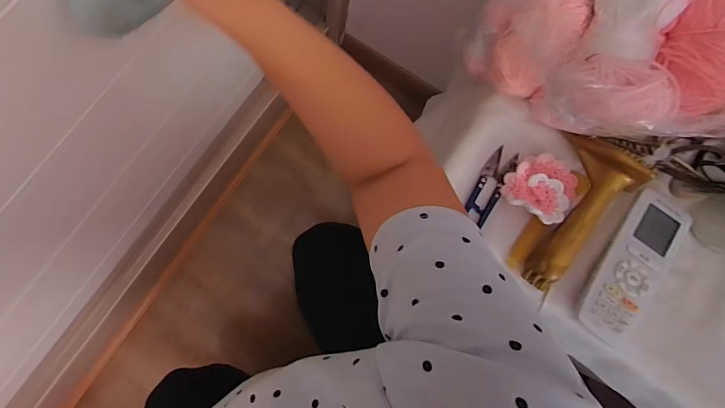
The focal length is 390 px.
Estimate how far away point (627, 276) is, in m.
0.360
